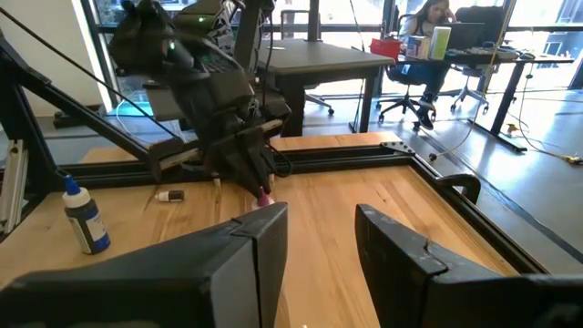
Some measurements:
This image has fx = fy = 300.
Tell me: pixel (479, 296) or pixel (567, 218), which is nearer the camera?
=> pixel (479, 296)
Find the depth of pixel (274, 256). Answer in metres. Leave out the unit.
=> 0.08
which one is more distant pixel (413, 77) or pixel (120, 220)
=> pixel (413, 77)
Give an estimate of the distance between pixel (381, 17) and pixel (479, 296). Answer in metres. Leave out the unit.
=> 3.83
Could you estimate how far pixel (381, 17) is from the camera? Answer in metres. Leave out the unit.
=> 3.35
